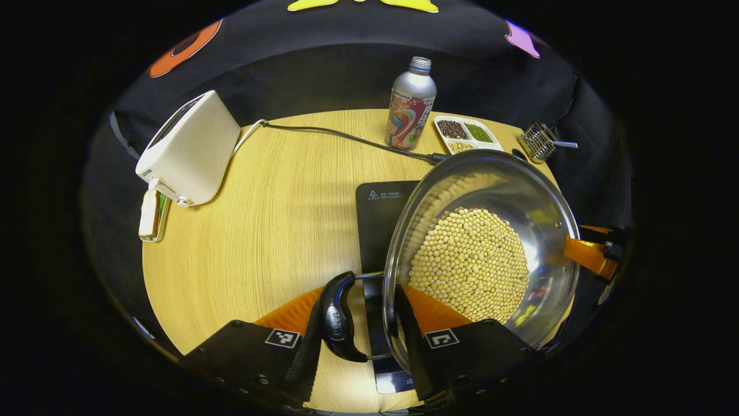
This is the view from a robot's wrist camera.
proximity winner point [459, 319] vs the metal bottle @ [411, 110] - point [459, 319]
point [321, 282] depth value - 208 millimeters
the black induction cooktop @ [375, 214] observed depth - 208 millimeters
